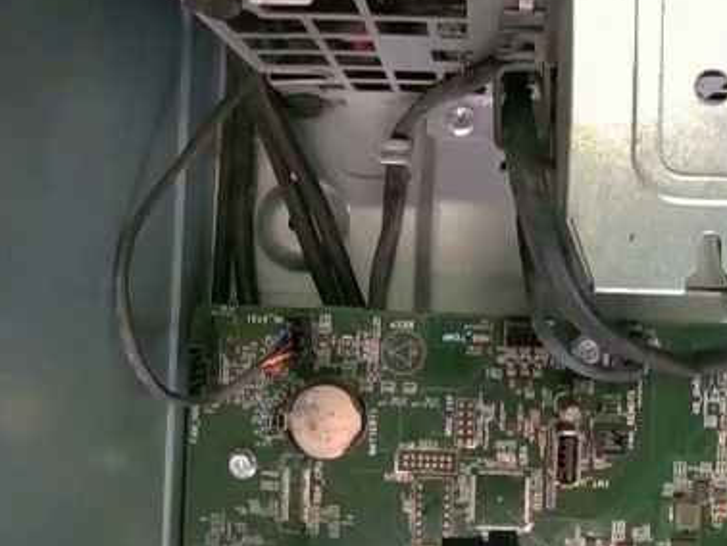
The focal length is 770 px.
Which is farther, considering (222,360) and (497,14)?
(222,360)

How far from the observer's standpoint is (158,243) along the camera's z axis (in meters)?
0.202

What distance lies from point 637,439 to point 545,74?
11.0cm

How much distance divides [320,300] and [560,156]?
113 millimetres

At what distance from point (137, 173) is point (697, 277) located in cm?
13.0

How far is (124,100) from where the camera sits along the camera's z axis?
180mm

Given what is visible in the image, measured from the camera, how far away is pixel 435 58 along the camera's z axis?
182mm

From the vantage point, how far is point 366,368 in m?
0.215

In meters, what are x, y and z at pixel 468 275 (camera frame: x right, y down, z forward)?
(0.031, 0.001, 0.224)

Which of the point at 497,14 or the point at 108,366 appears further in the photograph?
the point at 108,366

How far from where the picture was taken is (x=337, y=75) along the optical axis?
204mm

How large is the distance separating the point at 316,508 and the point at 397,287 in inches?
2.62

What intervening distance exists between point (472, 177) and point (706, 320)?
8.0cm

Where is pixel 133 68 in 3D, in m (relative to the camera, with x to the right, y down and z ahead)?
(-0.054, -0.048, 0.185)

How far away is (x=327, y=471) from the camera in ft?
0.709

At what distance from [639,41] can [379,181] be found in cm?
11.5

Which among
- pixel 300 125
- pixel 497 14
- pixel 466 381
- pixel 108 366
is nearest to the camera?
pixel 497 14

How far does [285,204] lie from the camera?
0.765 feet

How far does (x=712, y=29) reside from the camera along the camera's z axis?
124 millimetres

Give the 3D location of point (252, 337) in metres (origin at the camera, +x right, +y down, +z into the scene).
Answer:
(-0.031, 0.018, 0.219)

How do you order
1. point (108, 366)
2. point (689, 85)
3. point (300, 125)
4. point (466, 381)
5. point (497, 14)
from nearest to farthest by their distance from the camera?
point (689, 85) → point (497, 14) → point (108, 366) → point (466, 381) → point (300, 125)

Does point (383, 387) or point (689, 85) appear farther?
point (383, 387)

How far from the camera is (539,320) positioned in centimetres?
15.2
